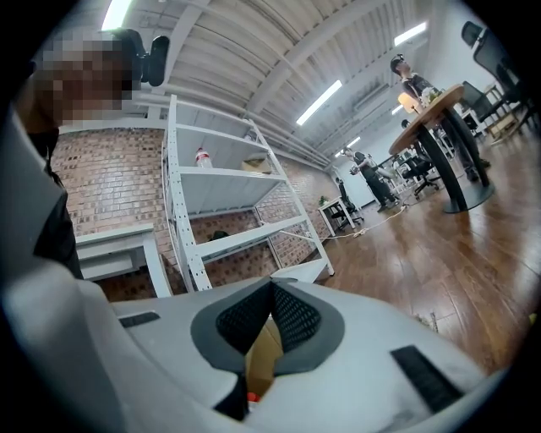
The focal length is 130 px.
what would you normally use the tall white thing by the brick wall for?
storing things on shelves
Distance of the white rack near column 211, row 195 from camera < 1 ft?
No.
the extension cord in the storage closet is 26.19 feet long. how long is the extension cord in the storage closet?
26.19 feet
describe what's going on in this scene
it's a fisheye view of an indoor workspace with a brick wall, a white ceiling and long strip lights. a mostly empty white metal rack stands near the wall, with a person close by on the left and other people further back on the right. the gripper's dark jaws are at the bottom, with something tan between them.
Distance from point column 168, row 215 to point column 331, row 144? (Unit: feet) Just the number.
16.9
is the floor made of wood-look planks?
yes, the floor looks like brown wood planks.
I need to know if point column 303, row 173 is closer than 20 ft to the camera.
Yes.
